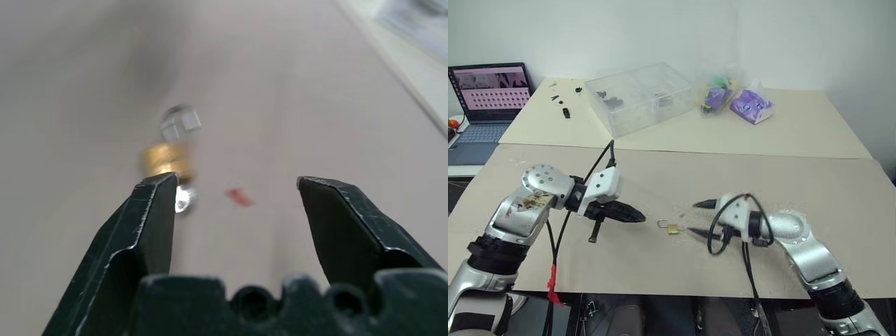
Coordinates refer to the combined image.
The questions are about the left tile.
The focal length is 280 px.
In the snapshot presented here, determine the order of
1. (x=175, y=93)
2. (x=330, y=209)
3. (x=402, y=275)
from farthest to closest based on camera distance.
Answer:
(x=175, y=93) > (x=330, y=209) > (x=402, y=275)

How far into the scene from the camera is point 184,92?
0.645ft

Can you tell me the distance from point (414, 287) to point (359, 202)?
0.078 ft

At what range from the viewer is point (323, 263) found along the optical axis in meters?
0.085

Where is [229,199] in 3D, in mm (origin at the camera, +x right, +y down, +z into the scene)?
(5, 18, 158)

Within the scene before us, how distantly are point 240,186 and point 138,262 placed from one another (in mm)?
107

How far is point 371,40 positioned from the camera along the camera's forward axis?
1.039 ft

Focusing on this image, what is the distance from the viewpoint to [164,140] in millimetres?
172

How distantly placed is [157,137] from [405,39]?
344mm

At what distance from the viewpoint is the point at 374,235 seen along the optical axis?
0.063m

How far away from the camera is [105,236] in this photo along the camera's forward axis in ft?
0.207

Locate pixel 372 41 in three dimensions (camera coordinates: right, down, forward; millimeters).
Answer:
(175, -146, 316)

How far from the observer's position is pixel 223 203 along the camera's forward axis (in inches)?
6.13

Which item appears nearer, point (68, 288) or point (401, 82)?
point (68, 288)

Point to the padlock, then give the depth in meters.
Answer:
(165,158), 0.161 meters

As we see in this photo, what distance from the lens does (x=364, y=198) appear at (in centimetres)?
7.3

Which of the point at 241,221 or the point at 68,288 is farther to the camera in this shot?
the point at 241,221

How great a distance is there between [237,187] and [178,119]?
2.37 inches
